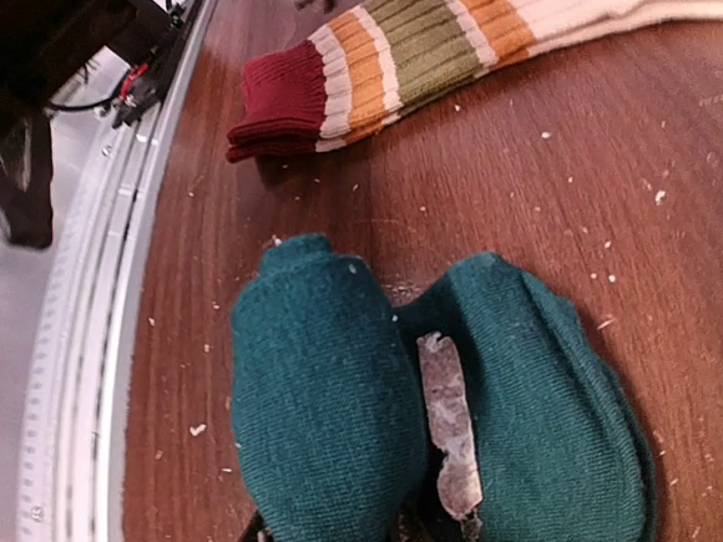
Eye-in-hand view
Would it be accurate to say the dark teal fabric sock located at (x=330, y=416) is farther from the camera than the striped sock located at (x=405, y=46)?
no

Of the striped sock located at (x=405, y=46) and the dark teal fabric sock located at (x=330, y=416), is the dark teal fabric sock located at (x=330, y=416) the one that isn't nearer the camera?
no

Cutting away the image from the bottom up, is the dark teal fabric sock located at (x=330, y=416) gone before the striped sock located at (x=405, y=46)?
yes

